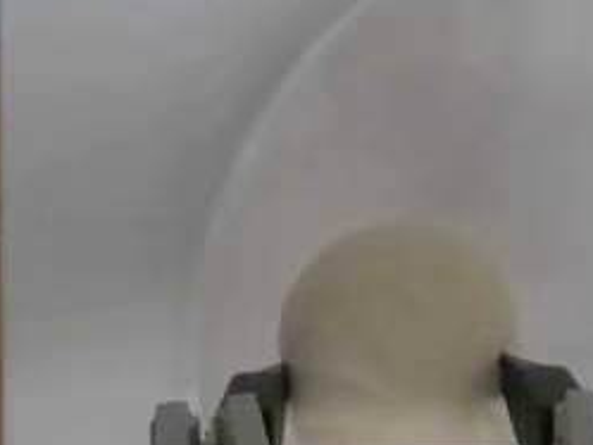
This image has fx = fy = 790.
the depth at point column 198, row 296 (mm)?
~275 millimeters
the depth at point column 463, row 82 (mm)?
~283 millimeters
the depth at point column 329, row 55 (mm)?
~274 millimeters
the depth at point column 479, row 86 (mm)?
~284 millimeters
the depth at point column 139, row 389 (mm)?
~297 millimeters
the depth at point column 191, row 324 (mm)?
~296 millimeters
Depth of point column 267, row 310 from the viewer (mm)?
~279 millimeters
